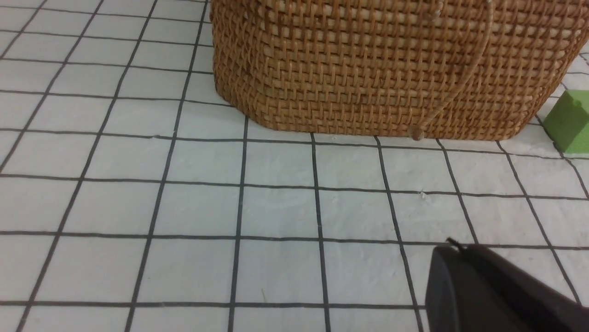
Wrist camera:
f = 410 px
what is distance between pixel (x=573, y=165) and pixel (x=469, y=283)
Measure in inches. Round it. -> 11 in.
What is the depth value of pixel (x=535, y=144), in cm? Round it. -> 32 cm.
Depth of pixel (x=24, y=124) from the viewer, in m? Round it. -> 0.27 m.
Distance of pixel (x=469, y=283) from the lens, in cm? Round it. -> 9 cm.
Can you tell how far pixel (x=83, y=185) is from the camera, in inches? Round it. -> 10 in.
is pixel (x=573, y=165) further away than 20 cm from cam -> Yes.
